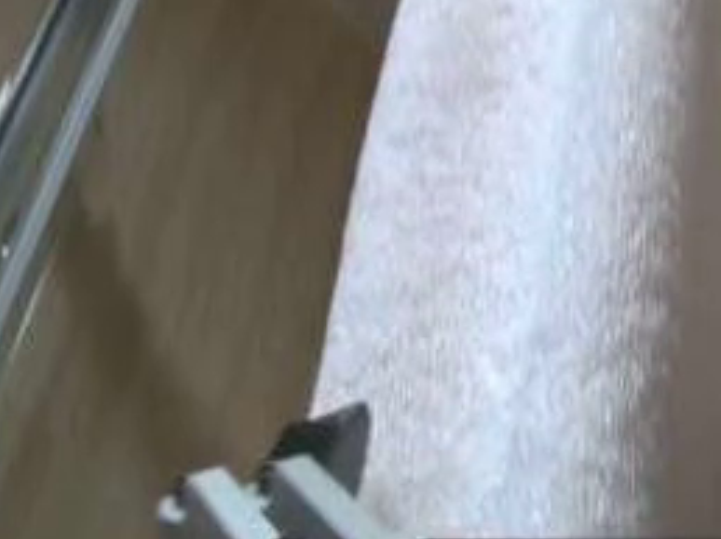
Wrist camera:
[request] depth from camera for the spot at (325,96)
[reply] 50.2 in
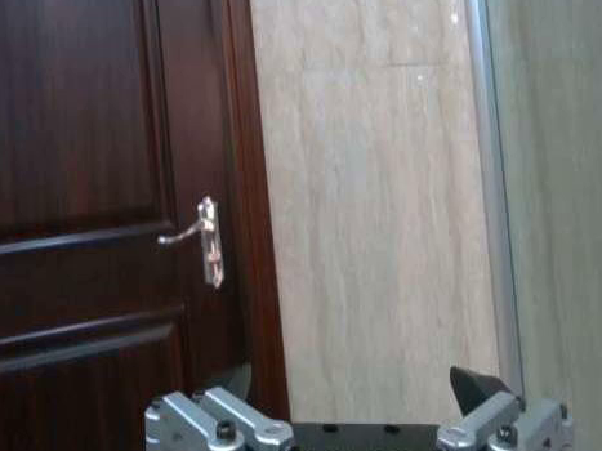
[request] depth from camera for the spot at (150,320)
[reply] 35.8 in
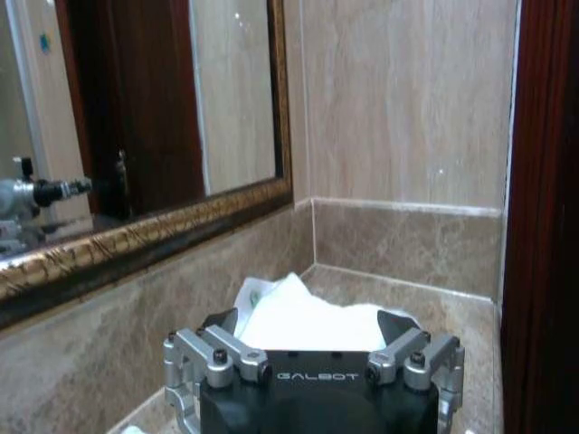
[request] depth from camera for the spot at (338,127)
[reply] 25.1 in
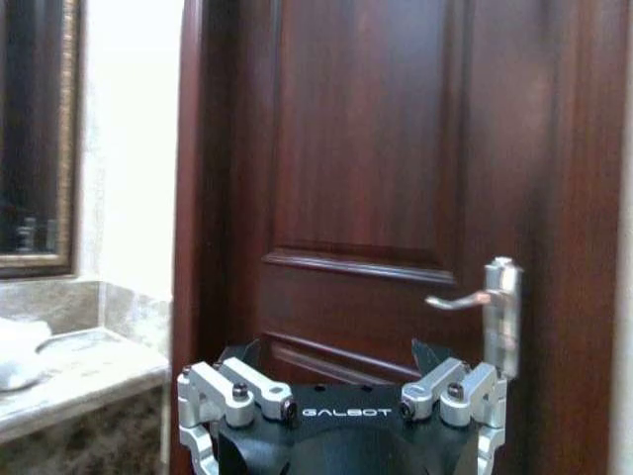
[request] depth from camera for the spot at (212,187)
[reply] 30.7 in
